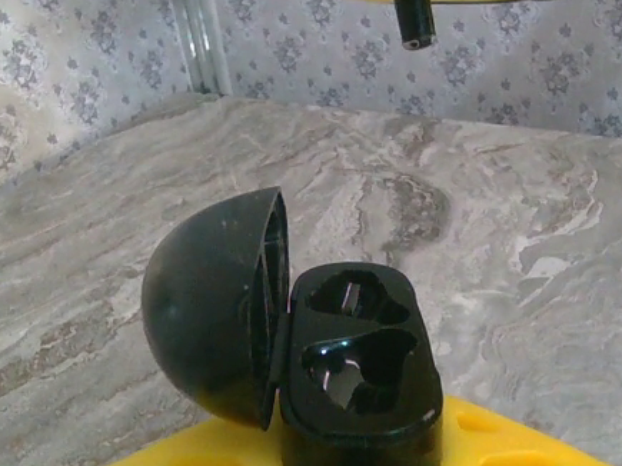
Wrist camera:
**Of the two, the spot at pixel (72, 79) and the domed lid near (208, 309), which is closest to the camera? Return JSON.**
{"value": "domed lid near (208, 309)"}

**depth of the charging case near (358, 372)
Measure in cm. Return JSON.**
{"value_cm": 7.5}

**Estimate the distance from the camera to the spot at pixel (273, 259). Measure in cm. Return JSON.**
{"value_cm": 8.1}

